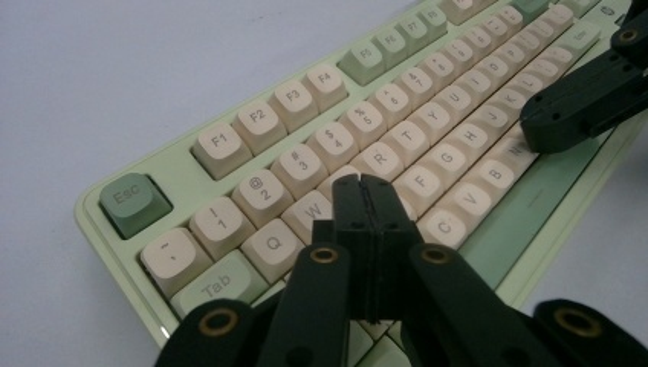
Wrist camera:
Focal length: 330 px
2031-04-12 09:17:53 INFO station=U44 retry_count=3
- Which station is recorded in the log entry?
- Station U44
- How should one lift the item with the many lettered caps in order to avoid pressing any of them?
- Hold it by its outer edges
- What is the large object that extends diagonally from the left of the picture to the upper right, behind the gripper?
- Keyboard
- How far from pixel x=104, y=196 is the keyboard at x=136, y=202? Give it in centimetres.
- 1.1cm
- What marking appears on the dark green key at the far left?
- The word "Esc"
